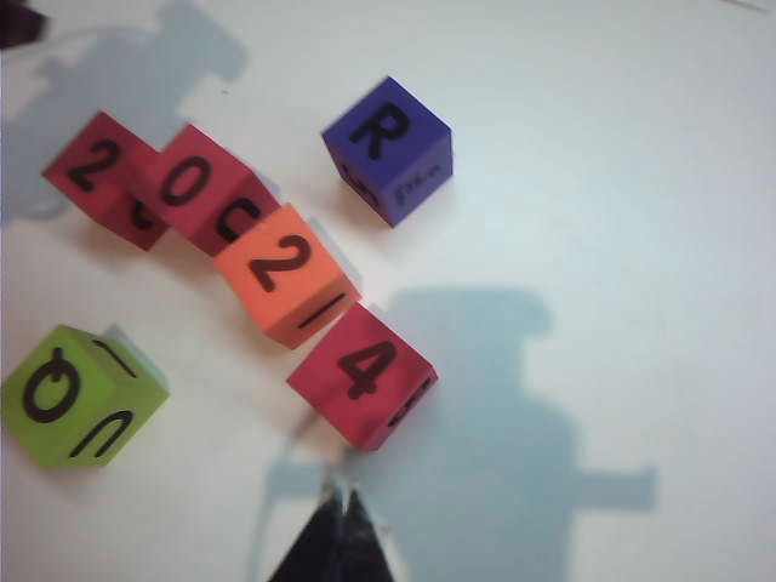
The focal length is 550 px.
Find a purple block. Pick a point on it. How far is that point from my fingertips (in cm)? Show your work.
Where the fingertips would meet: pixel (343, 503), depth ≈ 9.6 cm
Purple block: pixel (388, 148), depth ≈ 28.9 cm
Ahead = object depth - fingertip depth = 28.9 - 9.6 = 19.3 cm
Right of the fingertips ≈ 0.6 cm
Down from the fingertips ≈ -11.1 cm
Distance = √(ahead² + right² + down²) = √(19.3² + 0.6² + (-11.1)²) = 22.3 cm
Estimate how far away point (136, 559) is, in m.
0.29
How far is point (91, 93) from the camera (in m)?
0.39
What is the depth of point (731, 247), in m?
0.30
